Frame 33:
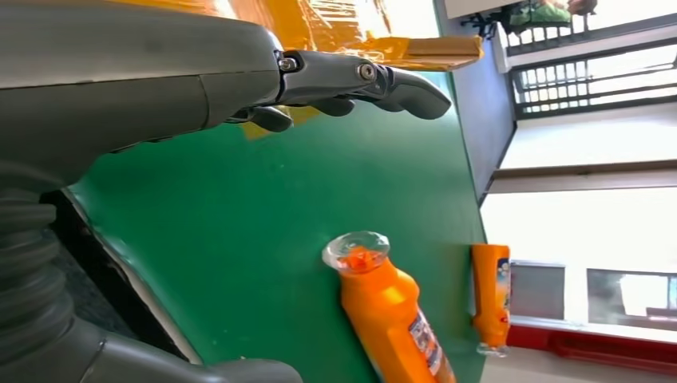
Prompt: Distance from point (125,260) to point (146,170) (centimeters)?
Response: It's about 5.1 centimetres.

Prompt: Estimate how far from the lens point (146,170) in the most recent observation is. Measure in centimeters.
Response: The camera is 19.6 centimetres from point (146,170) in the most recent observation.

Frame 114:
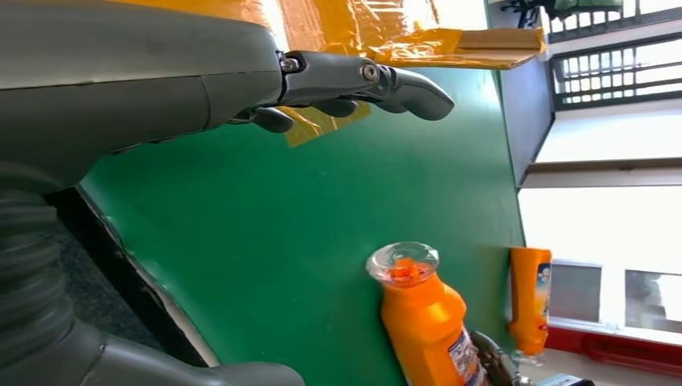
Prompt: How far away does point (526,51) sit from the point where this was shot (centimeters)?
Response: Roughly 29.1 centimetres.

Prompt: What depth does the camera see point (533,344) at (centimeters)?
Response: Estimated at 65.2 centimetres.

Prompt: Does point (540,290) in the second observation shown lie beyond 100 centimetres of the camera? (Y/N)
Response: N

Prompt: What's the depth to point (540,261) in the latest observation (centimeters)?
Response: Maybe 62.7 centimetres.

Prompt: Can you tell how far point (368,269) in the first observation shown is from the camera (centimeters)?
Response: Estimated at 31.4 centimetres.

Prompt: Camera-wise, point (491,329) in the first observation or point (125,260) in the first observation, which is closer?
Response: Should be point (125,260) in the first observation.

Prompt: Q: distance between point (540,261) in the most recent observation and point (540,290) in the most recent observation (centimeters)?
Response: Roughly 5.5 centimetres.

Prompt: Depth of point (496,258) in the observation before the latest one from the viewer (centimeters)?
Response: Depth: 66.2 centimetres.

